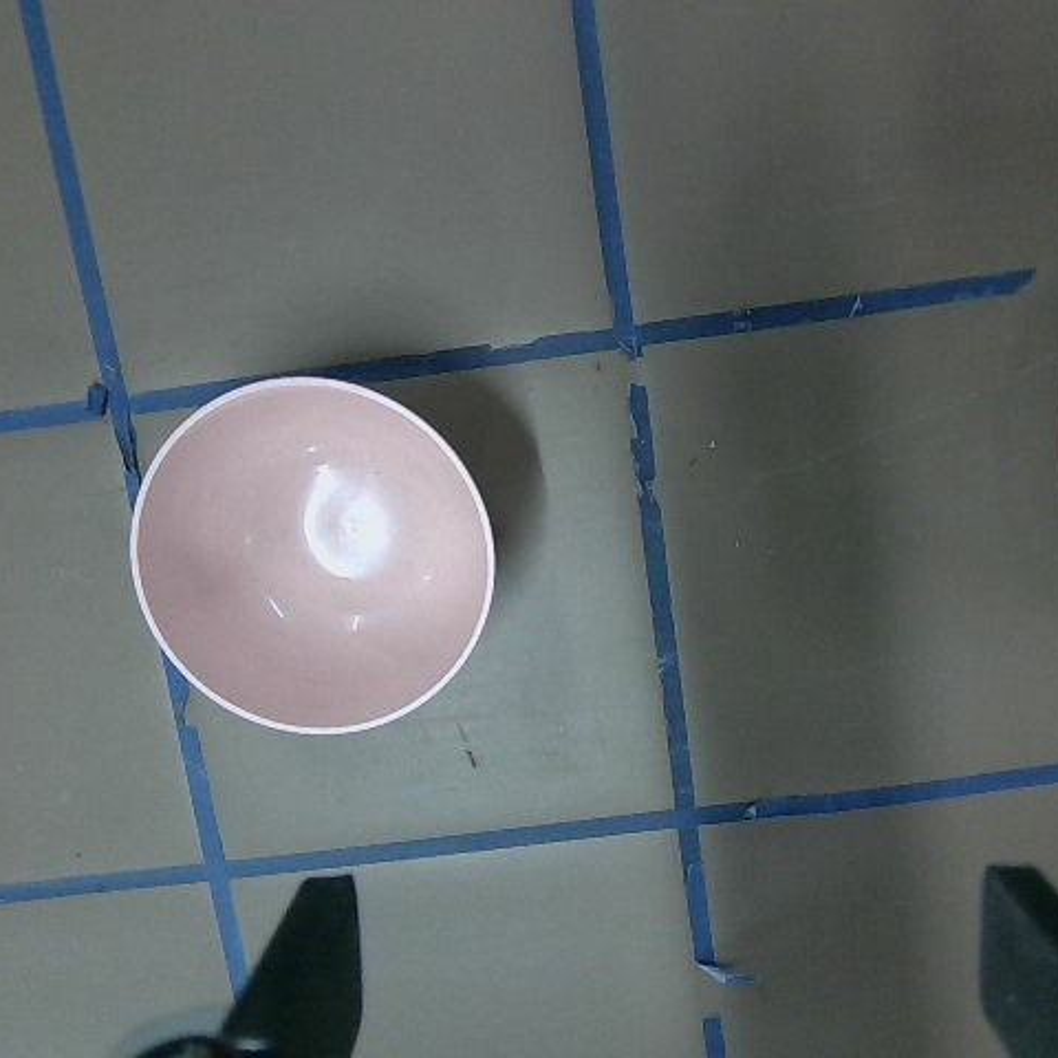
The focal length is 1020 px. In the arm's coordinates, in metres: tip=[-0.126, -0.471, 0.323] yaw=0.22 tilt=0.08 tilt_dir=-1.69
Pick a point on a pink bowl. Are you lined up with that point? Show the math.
Pink bowl: at (316, 541)
Going straight down, the gripper lands at: (627, 530)
Offset right in the image: about -0.145 m
Offset up in the image: about -0.002 m
Image right, in the arm's axes = (cos(yaw), sin(yaw)) = (cos(0.22), sin(0.22)) = (0.976, 0.218)
Image up, in the arm's axes = (-sin(yaw), cos(yaw)) = (-0.218, 0.976)
Move = offset right * image right + offset up * image up = -0.145 * (0.976, 0.218) + (-0.002) * (-0.218, 0.976) = (-0.141, -0.034) m
Target = tip + move = (-0.126, -0.471) + (-0.141, -0.034) = (-0.267, -0.505) m
Length of the move = sqrt((-0.141)^2 + (-0.034)^2) = 0.145 m
Lined up (within 0.02 m)? 0.145 >= 0.02, so no
